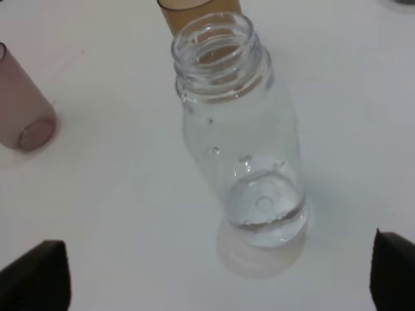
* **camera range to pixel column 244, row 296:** 26 cm
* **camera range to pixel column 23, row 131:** 38 cm
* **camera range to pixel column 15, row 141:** 38 cm
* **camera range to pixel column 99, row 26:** 49 cm
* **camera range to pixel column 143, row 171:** 35 cm
